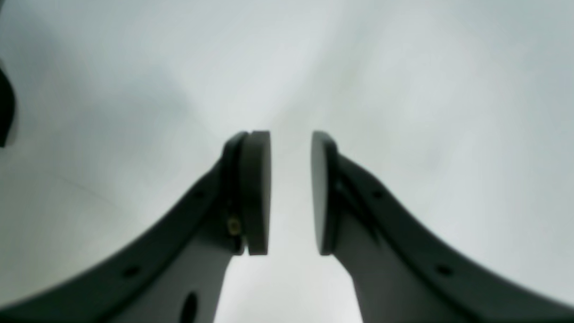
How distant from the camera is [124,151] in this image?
239mm

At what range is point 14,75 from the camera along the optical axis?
0.762 feet

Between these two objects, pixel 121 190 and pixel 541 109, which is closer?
pixel 121 190

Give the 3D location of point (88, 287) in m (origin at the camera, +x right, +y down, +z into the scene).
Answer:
(-0.036, 0.023, 0.052)

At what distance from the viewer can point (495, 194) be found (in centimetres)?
30.1

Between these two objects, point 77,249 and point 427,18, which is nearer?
point 77,249

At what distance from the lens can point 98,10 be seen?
257mm

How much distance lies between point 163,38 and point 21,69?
0.112m

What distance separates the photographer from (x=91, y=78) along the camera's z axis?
0.244 meters

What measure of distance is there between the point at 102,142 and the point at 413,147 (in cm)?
28.1

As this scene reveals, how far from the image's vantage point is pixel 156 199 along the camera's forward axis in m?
0.238

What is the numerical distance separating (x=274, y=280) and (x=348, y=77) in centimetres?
20.3

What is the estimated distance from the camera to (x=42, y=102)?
233mm

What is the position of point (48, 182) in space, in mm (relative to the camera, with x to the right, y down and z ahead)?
(-185, 16, 226)

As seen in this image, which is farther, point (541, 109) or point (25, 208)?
point (541, 109)

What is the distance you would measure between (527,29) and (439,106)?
159mm

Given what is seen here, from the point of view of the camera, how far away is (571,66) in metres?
0.342

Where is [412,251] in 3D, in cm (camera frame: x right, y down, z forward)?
(2.6, 1.9, 6.1)

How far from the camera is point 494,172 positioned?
304 millimetres

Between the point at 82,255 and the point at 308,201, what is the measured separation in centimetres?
18.6

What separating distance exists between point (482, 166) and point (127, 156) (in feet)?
1.116
